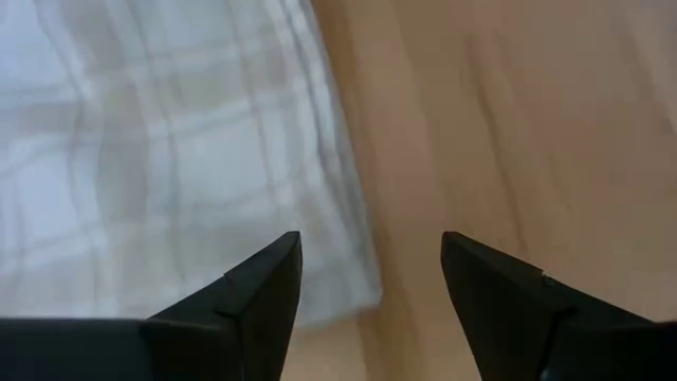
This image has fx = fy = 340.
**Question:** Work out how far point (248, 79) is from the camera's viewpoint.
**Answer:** 5.9 inches.

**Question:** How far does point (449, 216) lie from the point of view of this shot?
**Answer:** 5.6 inches.

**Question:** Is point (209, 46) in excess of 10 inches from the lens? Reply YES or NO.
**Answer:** NO.

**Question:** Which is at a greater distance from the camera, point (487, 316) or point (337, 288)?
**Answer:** Point (337, 288).

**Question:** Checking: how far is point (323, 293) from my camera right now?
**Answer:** 5.3 inches.

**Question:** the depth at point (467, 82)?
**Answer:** 6.0 inches.

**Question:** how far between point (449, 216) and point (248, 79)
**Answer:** 4.1 inches.

